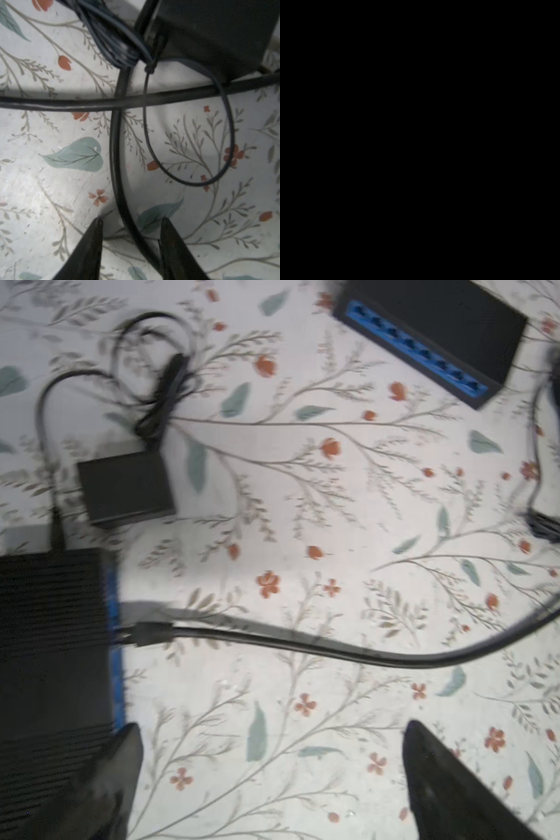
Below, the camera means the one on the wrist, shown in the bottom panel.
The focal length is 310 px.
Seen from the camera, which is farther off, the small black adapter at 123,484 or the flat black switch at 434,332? flat black switch
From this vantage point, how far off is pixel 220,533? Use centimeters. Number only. 21.4
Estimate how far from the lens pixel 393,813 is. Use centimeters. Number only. 21.5
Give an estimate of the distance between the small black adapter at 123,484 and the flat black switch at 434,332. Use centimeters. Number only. 23.8
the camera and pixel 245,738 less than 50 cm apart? yes
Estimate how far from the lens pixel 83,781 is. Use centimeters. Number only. 6.9
